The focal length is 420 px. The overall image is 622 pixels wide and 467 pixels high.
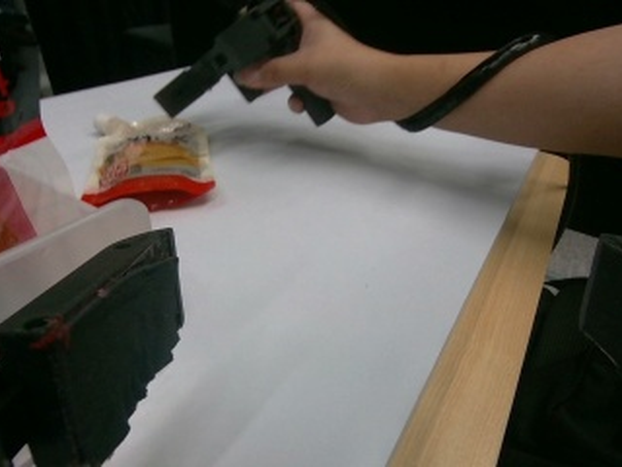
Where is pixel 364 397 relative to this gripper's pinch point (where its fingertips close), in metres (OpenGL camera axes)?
(0.007, -0.068, -0.080)

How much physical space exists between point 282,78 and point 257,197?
4.25 inches

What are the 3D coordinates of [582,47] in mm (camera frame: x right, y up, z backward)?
(183, 126, -270)

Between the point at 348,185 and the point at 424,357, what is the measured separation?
18.4 centimetres

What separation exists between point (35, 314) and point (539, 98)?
31.5 cm

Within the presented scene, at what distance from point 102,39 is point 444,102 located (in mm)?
2439

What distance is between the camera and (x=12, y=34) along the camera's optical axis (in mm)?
153

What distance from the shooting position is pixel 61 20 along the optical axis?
6.814ft

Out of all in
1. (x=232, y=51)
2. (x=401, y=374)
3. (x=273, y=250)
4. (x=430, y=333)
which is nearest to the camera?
(x=401, y=374)

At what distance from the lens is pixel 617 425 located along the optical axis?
0.634ft

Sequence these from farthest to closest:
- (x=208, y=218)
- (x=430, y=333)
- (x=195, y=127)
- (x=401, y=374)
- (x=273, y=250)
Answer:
1. (x=195, y=127)
2. (x=208, y=218)
3. (x=273, y=250)
4. (x=430, y=333)
5. (x=401, y=374)

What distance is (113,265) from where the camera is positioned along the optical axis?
77 mm

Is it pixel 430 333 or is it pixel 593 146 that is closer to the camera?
pixel 430 333

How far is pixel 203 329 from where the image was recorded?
22.3cm

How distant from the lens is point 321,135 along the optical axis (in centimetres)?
45.3

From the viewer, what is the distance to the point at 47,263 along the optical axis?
0.13 metres

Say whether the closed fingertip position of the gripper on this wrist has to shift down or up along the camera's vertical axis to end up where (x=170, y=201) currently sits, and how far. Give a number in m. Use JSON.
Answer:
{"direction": "up", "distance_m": 0.031}

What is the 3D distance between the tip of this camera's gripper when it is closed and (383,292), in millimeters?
144

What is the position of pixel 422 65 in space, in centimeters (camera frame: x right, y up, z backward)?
(8.7, 13.0, -32.0)

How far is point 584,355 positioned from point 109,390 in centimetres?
25.9

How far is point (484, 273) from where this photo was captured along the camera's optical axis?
0.941 feet

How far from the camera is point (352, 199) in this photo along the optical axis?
0.34 m

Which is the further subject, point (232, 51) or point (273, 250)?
point (232, 51)

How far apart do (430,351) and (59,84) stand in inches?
98.46

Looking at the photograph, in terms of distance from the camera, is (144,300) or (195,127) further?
(195,127)

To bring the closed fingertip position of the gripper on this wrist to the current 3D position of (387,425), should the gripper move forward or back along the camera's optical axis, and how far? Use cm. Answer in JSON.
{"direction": "forward", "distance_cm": 6.8}

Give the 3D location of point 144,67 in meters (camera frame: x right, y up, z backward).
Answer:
(-0.949, 0.955, -2.491)
